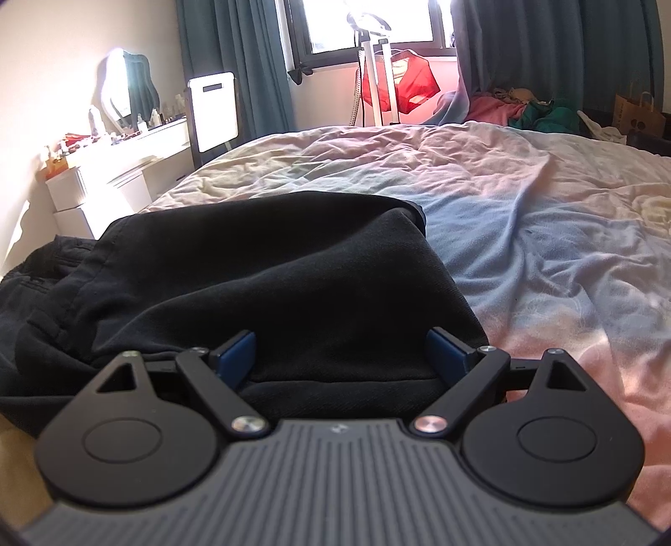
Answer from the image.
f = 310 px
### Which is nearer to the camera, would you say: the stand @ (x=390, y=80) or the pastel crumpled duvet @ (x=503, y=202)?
pastel crumpled duvet

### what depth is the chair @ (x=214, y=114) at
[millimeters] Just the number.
1260

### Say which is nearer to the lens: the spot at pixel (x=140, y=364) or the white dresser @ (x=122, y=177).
spot at pixel (x=140, y=364)

